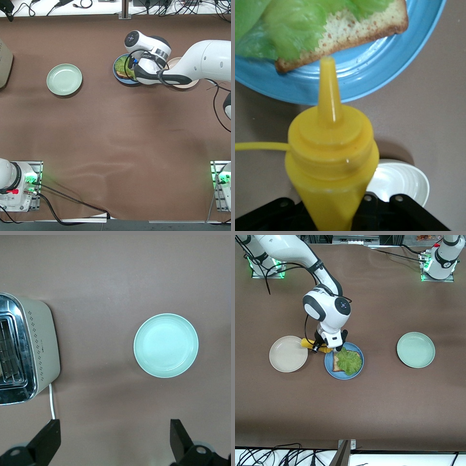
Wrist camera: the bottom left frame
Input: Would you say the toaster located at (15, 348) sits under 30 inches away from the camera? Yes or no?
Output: Yes
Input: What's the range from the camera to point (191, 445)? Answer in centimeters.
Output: 11.0 centimeters
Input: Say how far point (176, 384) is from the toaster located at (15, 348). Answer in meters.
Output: 0.472 meters
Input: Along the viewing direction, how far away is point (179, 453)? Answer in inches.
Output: 4.7 inches
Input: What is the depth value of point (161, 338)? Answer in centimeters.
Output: 57.5 centimeters
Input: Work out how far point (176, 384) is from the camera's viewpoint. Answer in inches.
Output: 23.7 inches
